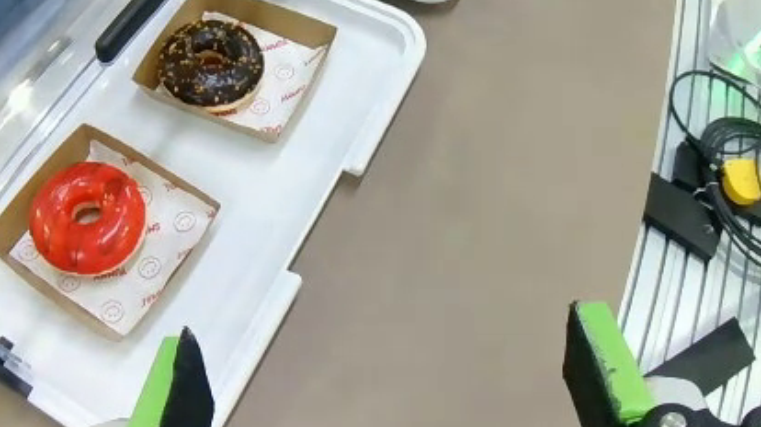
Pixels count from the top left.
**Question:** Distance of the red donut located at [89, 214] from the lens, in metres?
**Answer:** About 0.493 metres.

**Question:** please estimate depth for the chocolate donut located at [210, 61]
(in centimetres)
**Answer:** It's 57.4 centimetres away.

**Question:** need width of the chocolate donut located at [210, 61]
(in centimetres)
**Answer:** Close to 8.9 centimetres.

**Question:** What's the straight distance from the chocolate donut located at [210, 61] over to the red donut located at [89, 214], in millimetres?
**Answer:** I'd say 171 millimetres.

